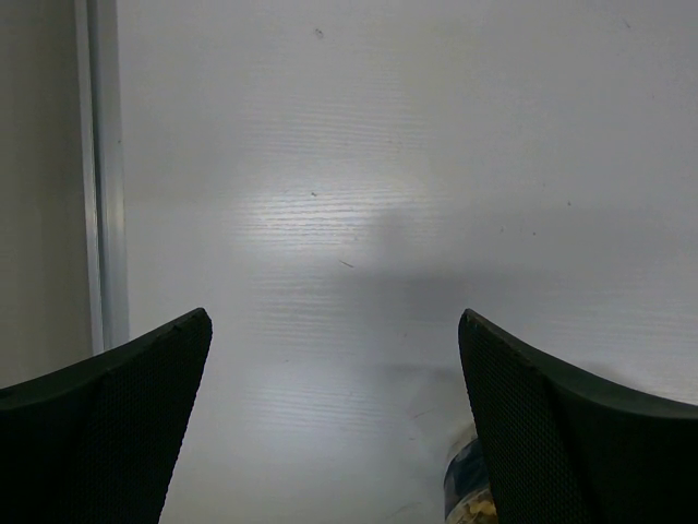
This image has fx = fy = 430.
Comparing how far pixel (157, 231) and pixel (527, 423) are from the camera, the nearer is pixel (527, 423).
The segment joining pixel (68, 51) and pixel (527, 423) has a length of 40.1 cm.
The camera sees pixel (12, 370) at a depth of 32.8 cm.
